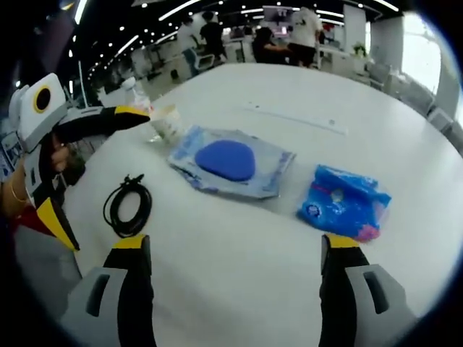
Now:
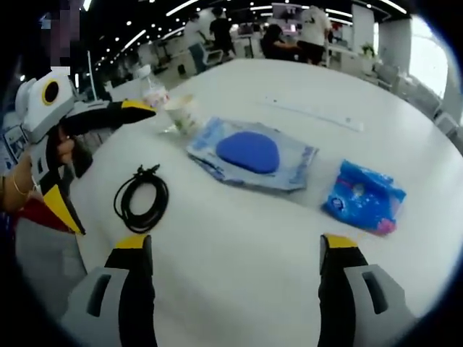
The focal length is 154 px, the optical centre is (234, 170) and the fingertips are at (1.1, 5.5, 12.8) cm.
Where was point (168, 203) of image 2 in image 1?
[151, 210]
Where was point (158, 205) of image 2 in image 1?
[141, 213]
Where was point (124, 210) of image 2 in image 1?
[112, 217]
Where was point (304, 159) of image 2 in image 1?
[280, 165]
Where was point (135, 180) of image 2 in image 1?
[122, 189]
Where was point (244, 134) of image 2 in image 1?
[223, 143]
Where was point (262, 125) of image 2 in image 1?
[240, 132]
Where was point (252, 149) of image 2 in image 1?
[228, 157]
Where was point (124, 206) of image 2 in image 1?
[113, 214]
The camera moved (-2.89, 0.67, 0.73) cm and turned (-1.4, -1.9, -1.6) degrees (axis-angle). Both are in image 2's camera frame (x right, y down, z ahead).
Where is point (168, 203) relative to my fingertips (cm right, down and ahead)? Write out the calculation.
Match in image 1: (151, 210)
Lens distortion: too large to triangulate
Depth ≈ 22.0 cm
Right of the camera ≈ -10.3 cm
Down from the camera ≈ 5.1 cm
Offset = (right, down, depth) − fingertips = (-10.3, 5.1, 22.0) − (1.1, 5.5, 12.8) = (-11.4, -0.4, 9.2) cm
Between the fingers? no
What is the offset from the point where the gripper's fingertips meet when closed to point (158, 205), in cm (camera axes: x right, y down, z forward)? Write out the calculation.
Match in image 1: (141, 213)
Lens distortion: too large to triangulate
Depth ≈ 21.0 cm
Right of the camera ≈ -11.7 cm
Down from the camera ≈ 5.4 cm
Offset = (right, down, depth) − fingertips = (-11.7, 5.4, 21.0) − (1.1, 5.5, 12.8) = (-12.8, -0.1, 8.2) cm
Between the fingers? no
